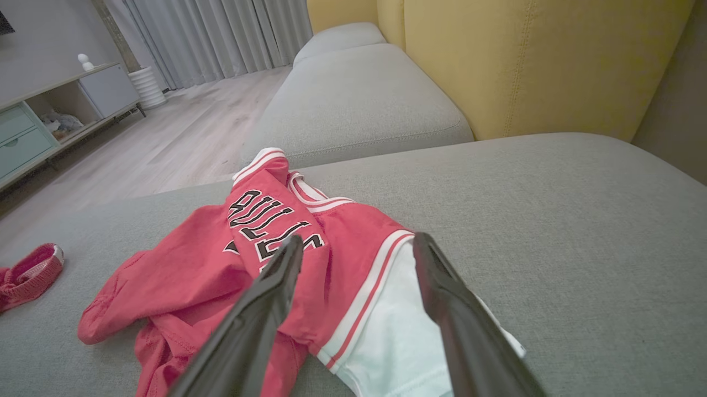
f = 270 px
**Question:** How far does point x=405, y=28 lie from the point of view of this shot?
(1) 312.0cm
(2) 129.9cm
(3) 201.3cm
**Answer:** 2

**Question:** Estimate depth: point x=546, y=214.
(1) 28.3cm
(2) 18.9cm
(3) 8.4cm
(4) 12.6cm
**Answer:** 1

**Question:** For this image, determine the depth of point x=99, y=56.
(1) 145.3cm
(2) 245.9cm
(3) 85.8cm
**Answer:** 2

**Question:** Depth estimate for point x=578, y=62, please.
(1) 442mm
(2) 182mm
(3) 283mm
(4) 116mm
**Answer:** 1

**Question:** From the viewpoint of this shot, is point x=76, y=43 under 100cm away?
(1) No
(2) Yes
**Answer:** 1

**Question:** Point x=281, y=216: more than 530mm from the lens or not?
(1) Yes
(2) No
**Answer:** 2

